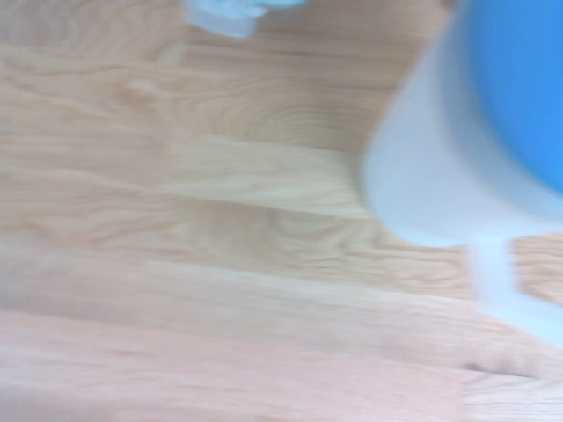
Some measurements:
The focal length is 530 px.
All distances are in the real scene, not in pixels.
The spot at pixel (x=196, y=356) from the spot at pixel (x=81, y=113), distance?
Answer: It's about 0.206 metres.
From this vantage point, how far off is the spot at pixel (x=380, y=39)?
Answer: Roughly 0.428 metres.
Roughly how far is the spot at pixel (x=405, y=332) from the spot at pixel (x=71, y=38) in the actual scene?
Answer: Looks like 0.344 metres.
Check whether the distance from the camera to the spot at pixel (x=71, y=38) exceeds 0.99 metres.
Answer: no
depth of the spot at pixel (x=7, y=88)
Answer: The spot at pixel (x=7, y=88) sits about 0.416 metres away.
What's the depth to the spot at pixel (x=81, y=113)?
Answer: Looks like 0.416 metres.
the depth at the spot at pixel (x=405, y=332)?
Answer: 0.404 metres from the camera.
Between the spot at pixel (x=171, y=101) and the spot at pixel (x=7, y=88), how far is it?
Answer: That's roughly 0.126 metres.
